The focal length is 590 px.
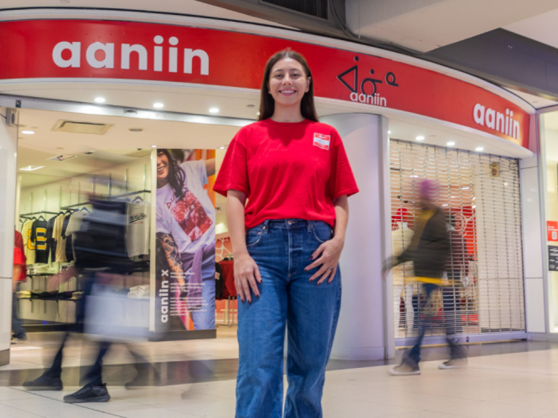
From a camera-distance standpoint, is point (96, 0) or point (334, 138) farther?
point (96, 0)

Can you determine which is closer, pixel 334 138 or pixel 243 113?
pixel 334 138

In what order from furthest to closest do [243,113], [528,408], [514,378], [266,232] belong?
[243,113]
[514,378]
[528,408]
[266,232]

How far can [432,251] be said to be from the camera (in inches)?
196

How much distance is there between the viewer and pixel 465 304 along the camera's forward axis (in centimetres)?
803

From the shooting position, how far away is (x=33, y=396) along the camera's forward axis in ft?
12.2

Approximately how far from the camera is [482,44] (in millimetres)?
6676

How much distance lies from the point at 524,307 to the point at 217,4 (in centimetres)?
635

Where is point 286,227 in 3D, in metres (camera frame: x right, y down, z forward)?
(0.02, 0.06, 1.75)

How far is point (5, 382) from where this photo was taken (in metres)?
4.32

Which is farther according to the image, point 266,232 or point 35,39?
point 35,39

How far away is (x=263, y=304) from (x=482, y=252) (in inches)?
286

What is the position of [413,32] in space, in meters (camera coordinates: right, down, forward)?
(1.29, -1.70, 5.65)

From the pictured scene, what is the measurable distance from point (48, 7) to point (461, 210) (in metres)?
5.46

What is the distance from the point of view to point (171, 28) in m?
5.21

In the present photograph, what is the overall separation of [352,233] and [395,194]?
1.42m

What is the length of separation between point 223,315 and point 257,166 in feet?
33.3

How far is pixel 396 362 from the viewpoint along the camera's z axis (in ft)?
18.9

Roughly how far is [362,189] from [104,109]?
8.71 ft

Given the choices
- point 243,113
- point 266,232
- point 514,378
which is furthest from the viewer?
point 243,113

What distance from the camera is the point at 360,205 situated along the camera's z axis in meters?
6.04

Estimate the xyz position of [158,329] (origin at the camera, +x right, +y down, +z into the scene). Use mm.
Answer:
(-1535, 1535, 7492)

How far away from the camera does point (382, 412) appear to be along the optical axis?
329 centimetres
